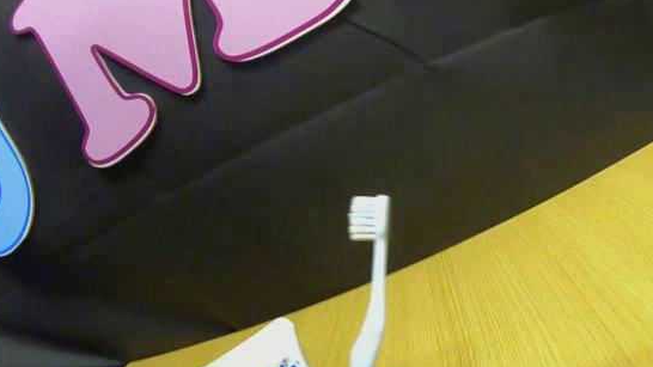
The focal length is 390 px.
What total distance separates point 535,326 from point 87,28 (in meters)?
0.54

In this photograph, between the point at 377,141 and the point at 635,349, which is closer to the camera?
the point at 635,349

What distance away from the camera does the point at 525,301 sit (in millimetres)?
272

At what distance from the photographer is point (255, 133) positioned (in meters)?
0.39

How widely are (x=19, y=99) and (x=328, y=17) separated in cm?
40.4

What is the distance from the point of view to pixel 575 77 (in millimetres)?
333

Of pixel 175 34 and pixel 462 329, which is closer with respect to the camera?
pixel 462 329

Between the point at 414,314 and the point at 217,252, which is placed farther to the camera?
the point at 217,252

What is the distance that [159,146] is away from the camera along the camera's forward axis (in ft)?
1.30

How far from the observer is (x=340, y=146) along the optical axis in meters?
0.39

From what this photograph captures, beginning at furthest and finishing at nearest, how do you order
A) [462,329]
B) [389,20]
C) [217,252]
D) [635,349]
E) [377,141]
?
1. [217,252]
2. [377,141]
3. [389,20]
4. [462,329]
5. [635,349]

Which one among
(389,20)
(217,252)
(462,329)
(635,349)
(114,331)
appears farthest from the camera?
(114,331)

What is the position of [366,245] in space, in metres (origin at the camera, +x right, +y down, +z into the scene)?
(0.048, 0.083, 0.446)

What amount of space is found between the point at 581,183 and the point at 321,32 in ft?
1.15

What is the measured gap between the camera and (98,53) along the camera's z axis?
0.35 m

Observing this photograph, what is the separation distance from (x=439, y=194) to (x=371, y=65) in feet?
0.57

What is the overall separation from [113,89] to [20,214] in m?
0.28

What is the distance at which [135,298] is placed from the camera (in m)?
0.51

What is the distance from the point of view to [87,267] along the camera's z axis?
0.48 m

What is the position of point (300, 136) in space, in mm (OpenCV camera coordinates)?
(-26, -54, 387)

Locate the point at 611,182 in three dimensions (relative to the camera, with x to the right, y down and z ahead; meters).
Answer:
(0.319, -0.008, 0.343)

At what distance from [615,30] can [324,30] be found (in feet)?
1.06

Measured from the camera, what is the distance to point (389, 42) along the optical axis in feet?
1.12
